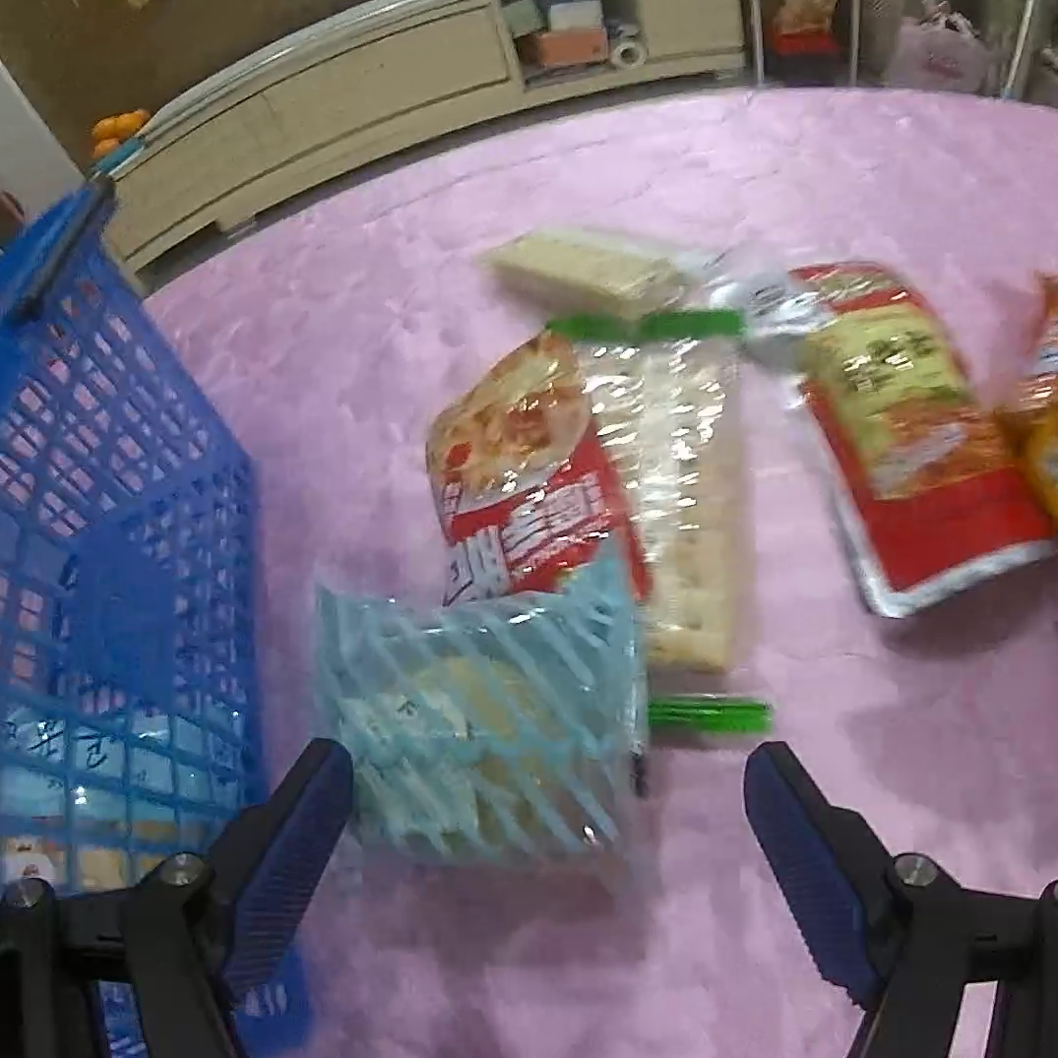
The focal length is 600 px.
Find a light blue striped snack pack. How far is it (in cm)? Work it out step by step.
Location: (482, 725)
Edge pixels: (468, 600), (506, 863)
Size in pixels = √((506 − 468)² + (863 − 600)²) = 266 px
True size ≈ 5.3 cm
Depth = focal length × true size ÷ size in pixels = 600 × 5.3 ÷ 266 = 12.0 cm
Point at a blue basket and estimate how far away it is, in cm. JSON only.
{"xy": [25, 563], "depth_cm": 6.9}
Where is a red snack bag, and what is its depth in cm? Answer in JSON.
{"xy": [527, 474], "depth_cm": 15.5}
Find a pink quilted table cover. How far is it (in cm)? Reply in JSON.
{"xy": [536, 1006], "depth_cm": 11.4}
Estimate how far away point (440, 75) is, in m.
0.960
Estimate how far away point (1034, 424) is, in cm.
13.1
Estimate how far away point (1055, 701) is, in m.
0.113
